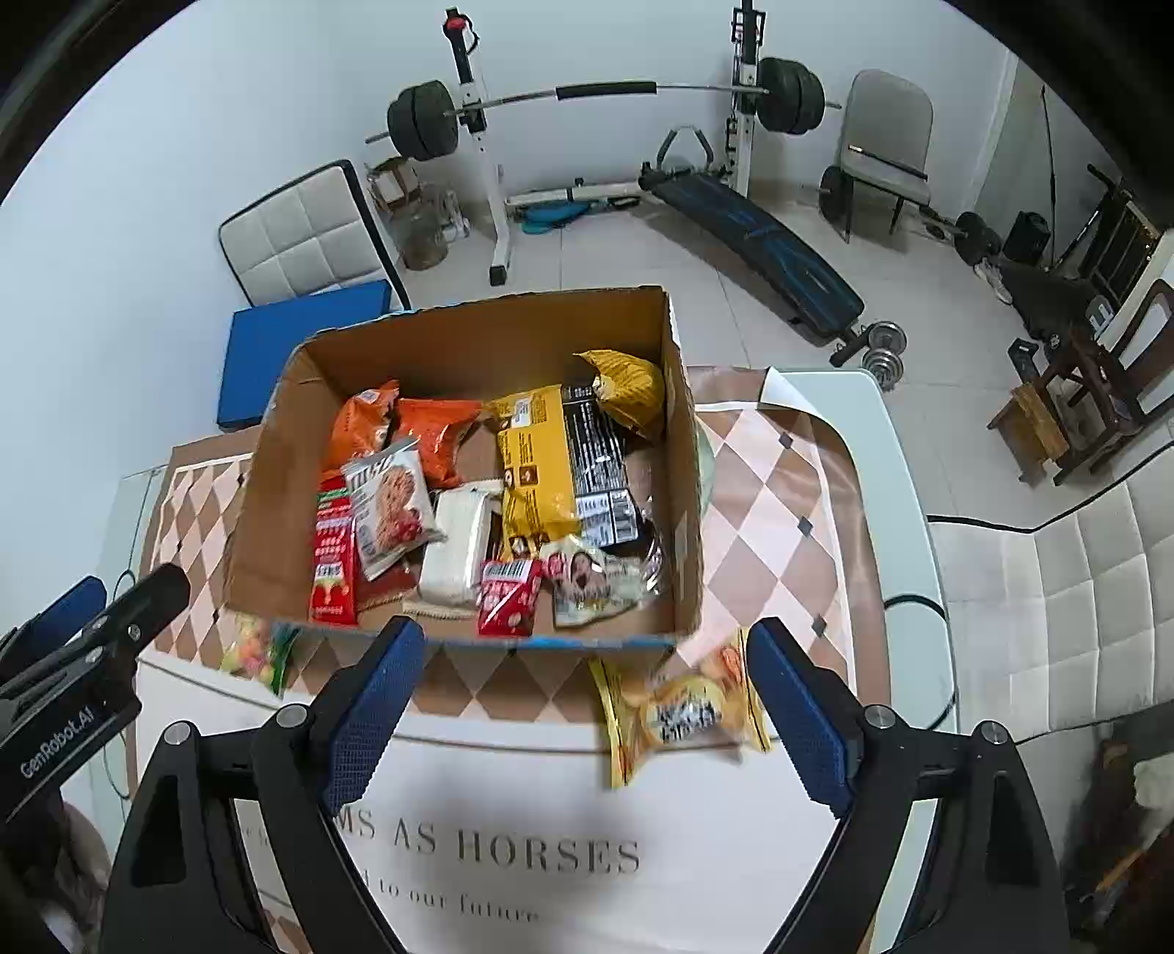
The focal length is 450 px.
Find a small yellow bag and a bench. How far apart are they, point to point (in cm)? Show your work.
Small yellow bag: pixel (624, 382), depth: about 33.9 cm
Bench: pixel (761, 251), depth: about 128.8 cm
Difference across the image: about 94.2 cm
Depth difference = 128.8 - 33.9 = 94.9 cm
Total distance = sqrt(difference across the image^2 + depth difference^2) = sqrt(94.2^2 + 94.9^2) = 133.7 cm
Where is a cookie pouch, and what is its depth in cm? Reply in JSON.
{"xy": [389, 507], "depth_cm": 32.6}
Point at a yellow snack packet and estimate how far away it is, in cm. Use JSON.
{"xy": [679, 709], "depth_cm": 24.8}
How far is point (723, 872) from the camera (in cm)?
23.8
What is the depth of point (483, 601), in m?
0.290
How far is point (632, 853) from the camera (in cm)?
25.5
